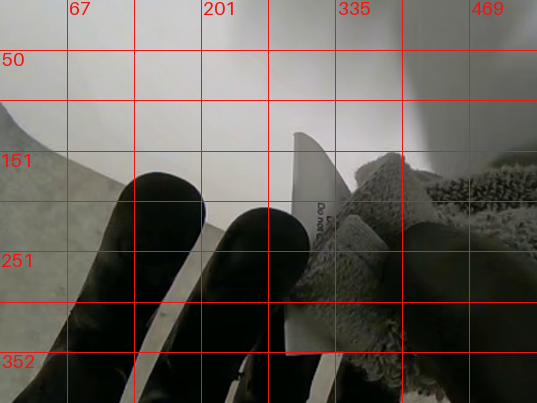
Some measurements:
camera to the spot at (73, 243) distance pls 65.7 cm
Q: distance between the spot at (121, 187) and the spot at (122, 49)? 35.0 cm
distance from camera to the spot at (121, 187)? 68.0 cm
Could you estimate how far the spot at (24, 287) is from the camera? 64.0 cm
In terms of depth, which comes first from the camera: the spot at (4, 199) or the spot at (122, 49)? the spot at (122, 49)
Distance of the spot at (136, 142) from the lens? 50.7 cm
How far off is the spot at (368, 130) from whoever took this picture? 30.1 cm
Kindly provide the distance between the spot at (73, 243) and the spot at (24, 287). 6.3 cm
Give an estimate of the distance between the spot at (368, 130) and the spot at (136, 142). 26.3 cm
